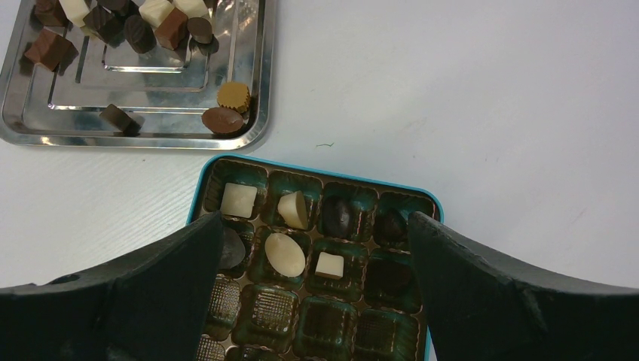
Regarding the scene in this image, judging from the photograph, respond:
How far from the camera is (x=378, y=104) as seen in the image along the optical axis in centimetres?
32.0

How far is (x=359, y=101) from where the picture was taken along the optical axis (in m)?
0.321

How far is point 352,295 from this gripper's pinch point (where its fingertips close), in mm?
127

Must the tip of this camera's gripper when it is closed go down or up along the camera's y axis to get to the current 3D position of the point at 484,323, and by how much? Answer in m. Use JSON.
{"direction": "down", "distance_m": 0.019}

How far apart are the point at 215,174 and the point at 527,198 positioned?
10.92 inches

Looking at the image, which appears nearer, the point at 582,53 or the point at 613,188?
the point at 613,188

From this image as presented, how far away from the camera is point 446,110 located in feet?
1.048

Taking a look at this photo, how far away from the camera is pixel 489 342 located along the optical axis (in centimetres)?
7.8

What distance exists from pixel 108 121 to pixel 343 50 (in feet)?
0.765

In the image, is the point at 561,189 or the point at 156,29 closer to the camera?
the point at 561,189

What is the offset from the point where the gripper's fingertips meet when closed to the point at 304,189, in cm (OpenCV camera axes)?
(-1.0, -1.0, 11.6)

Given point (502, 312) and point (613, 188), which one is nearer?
point (502, 312)

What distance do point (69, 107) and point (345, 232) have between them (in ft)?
0.961

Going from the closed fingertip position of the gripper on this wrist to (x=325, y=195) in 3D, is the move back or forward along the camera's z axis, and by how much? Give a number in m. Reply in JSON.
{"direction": "forward", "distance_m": 0.112}

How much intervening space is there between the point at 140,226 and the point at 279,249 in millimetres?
131

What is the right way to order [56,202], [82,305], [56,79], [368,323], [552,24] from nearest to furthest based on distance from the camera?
[82,305] → [368,323] → [56,202] → [56,79] → [552,24]

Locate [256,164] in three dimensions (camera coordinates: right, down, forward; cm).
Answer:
(-4.7, -1.3, 24.9)

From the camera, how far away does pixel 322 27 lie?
34.1 centimetres

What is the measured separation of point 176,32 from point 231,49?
53mm

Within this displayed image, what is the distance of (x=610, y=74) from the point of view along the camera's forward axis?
0.331m

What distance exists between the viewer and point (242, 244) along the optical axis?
0.263 metres

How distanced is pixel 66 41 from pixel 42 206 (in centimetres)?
16.6

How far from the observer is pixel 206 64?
1.073 ft

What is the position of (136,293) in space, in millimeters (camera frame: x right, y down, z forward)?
(-44, 27, 78)

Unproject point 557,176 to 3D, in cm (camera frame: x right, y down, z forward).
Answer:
(22.6, -0.5, 30.4)

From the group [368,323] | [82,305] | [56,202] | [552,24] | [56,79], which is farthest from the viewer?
[552,24]

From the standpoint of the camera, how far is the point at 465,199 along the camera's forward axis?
29.8cm
